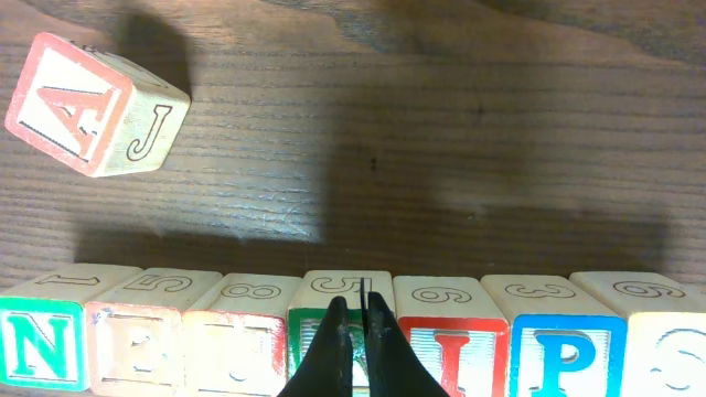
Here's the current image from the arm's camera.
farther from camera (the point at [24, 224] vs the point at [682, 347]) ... the point at [24, 224]
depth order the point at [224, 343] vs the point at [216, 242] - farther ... the point at [216, 242]
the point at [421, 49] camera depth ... 11.6 centimetres
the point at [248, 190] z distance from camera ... 12.7 centimetres
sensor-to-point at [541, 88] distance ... 11.5 centimetres
